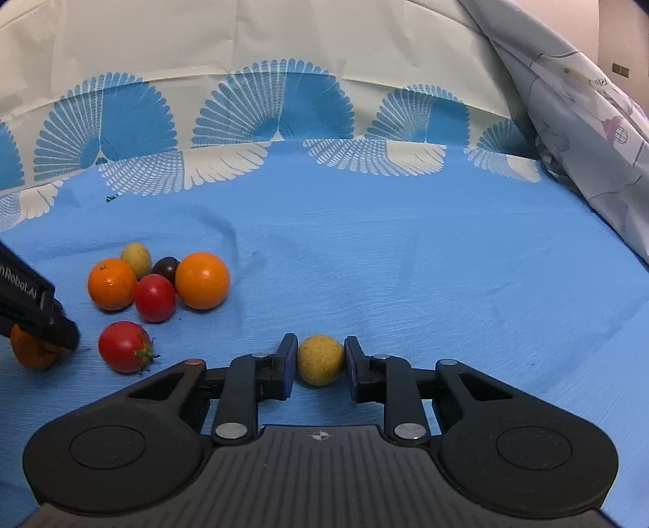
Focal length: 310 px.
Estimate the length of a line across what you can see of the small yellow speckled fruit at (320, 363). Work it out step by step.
Real size ~ 2.4 cm
Edge pixels: (320, 334), (320, 386)
Size in the image = 386 - 334 = 52 px
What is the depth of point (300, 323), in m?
0.184
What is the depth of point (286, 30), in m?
0.377
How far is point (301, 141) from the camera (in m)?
0.412
